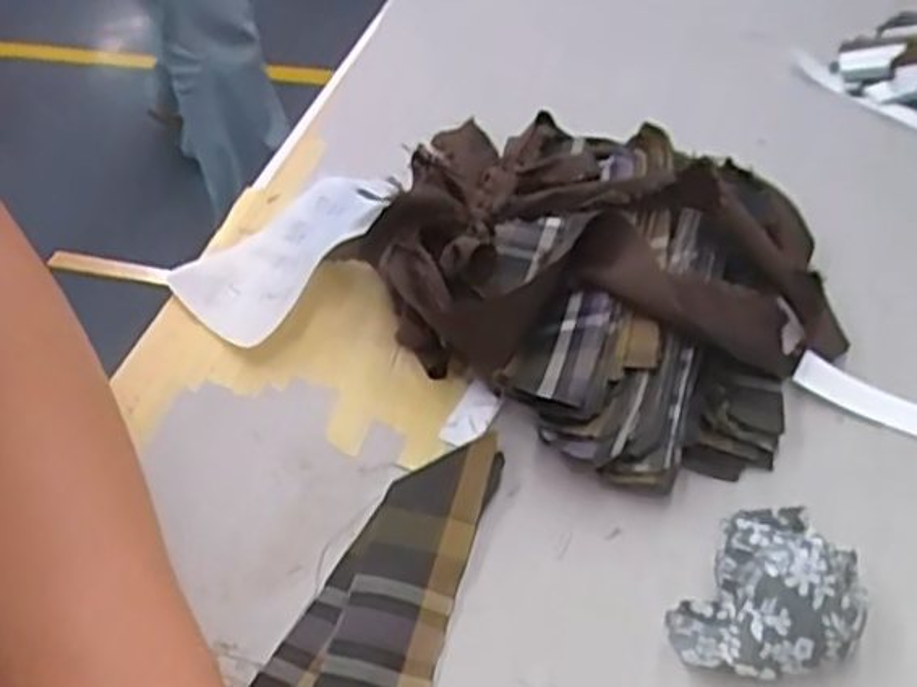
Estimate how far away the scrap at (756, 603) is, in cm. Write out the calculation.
Edges: (665, 615), (866, 615)
Physical size ≈ 5.9 cm
Size in pixels = 866 − 665 = 201 px
Focal length ≈ 950 px
Depth = focal length × physical size ÷ size in pixels = 950 × 5.9 ÷ 201 = 27.9 cm
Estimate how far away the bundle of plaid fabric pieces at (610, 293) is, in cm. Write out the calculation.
Edges: (365, 232), (772, 464)
Physical size ≈ 19.2 cm
Size in pixels = √((772 − 365)² + (464 − 232)²) = 468 px
Depth = focal length × physical size ÷ size in pixels = 950 × 19.2 ÷ 468 = 39.0 cm
